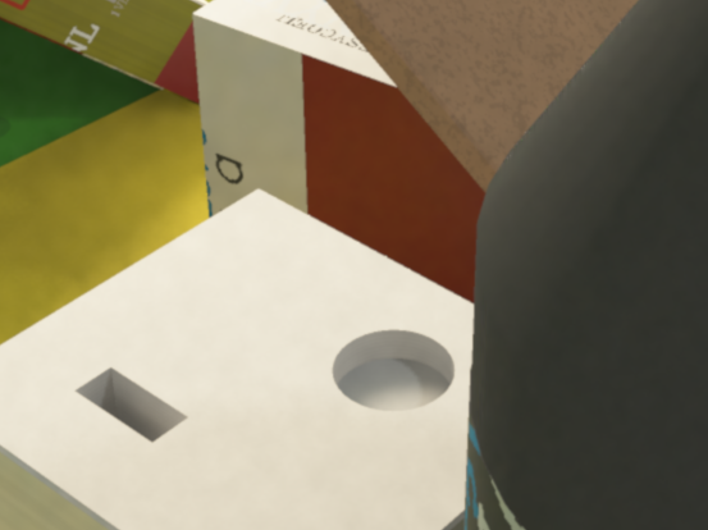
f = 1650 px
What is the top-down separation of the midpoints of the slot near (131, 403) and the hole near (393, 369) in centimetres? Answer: 3.2 centimeters
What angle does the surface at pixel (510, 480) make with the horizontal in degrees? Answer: 90 degrees
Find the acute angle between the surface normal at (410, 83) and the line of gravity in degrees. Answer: 90 degrees
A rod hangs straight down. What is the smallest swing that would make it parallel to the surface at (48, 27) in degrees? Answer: 0 degrees
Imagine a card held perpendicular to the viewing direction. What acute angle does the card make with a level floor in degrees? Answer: 52 degrees
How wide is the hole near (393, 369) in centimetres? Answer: 1.5 centimeters
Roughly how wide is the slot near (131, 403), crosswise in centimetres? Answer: 0.6 centimeters
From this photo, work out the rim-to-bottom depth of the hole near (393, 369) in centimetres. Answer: 0.5 centimeters
